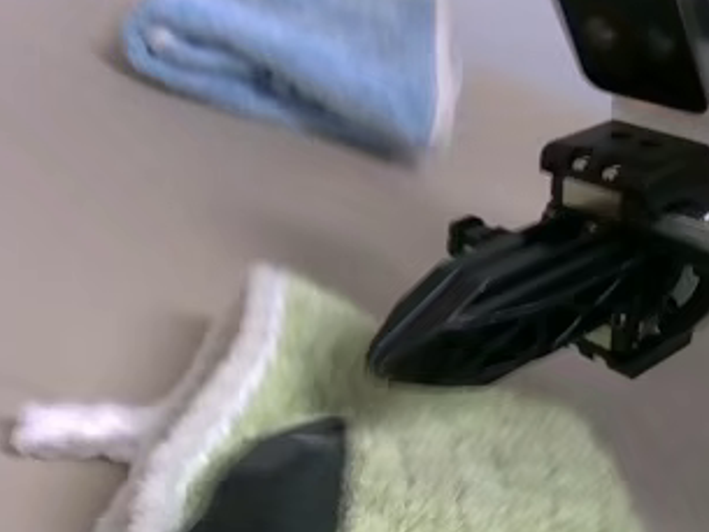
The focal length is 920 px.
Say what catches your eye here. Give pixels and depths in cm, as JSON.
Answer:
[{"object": "small white tag", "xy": [73, 428], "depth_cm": 20.6}]

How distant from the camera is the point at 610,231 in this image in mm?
237

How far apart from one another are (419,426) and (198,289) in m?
0.083

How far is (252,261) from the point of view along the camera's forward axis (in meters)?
0.308

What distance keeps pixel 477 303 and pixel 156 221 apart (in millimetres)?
140

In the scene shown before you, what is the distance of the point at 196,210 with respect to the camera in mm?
328

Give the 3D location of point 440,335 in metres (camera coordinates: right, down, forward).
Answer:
(0.019, 0.016, 0.203)

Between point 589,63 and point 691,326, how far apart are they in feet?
0.252

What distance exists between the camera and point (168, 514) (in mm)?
184

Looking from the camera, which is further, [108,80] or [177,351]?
[108,80]

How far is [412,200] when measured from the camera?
1.329 ft

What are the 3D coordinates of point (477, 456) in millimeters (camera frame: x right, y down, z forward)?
(33, 52, 241)

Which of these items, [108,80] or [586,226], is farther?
[108,80]

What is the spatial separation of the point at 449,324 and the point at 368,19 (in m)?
0.257

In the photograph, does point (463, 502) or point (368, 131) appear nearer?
point (463, 502)

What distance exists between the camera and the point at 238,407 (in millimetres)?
216

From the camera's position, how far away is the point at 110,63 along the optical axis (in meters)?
0.419

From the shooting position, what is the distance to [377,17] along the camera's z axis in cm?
43.1
